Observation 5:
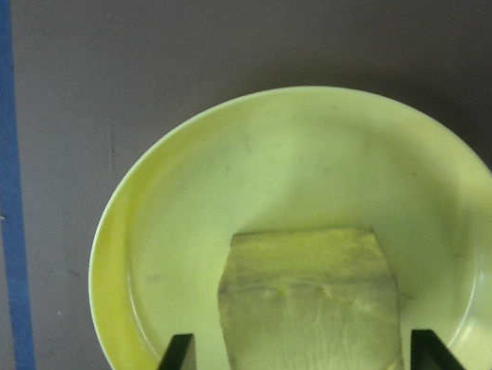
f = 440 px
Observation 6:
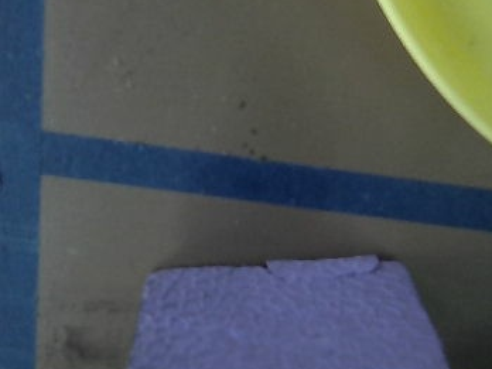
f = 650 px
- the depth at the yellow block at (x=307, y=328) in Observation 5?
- Approximately 140mm.
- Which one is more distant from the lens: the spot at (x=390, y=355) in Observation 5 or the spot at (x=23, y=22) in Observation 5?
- The spot at (x=23, y=22) in Observation 5.
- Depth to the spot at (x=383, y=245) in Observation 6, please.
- Approximately 155mm.
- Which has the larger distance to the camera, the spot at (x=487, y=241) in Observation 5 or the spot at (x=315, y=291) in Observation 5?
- The spot at (x=487, y=241) in Observation 5.
